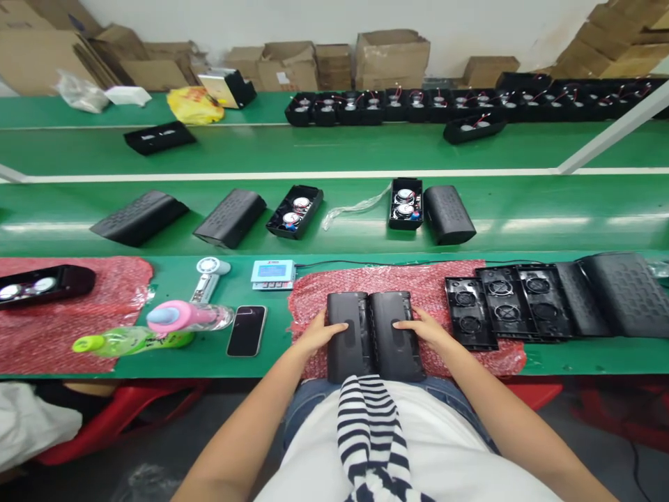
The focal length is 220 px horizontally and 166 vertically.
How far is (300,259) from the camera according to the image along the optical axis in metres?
0.665

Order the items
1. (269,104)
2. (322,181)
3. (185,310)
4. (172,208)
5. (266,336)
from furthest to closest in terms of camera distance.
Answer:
(269,104) > (322,181) > (172,208) > (266,336) > (185,310)

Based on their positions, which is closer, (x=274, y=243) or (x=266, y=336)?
(x=266, y=336)

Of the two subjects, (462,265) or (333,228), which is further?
(333,228)

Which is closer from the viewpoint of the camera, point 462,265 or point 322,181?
point 462,265

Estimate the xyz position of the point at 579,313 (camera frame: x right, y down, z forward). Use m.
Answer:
(0.573, 0.193, 0.453)

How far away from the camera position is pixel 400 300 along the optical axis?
46.8 centimetres

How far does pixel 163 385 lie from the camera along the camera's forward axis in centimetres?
92.4

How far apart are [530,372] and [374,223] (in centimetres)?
65.0

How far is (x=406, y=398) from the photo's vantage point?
0.962ft

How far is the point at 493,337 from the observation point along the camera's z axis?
48.2cm

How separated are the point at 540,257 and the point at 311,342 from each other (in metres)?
0.705

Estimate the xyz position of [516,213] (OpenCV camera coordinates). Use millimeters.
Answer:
(609, -165, 679)

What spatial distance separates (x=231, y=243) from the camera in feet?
2.332

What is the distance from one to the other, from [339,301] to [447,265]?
0.334 metres

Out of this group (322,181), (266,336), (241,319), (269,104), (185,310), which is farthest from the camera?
(269,104)

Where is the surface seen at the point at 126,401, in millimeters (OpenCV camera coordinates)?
(-723, 703, 834)

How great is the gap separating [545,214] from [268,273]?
0.923 meters

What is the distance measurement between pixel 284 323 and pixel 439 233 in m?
0.525

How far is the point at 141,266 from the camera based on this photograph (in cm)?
71.2

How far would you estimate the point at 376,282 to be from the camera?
1.939ft

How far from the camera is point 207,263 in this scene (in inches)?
24.27

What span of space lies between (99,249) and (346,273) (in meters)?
0.745
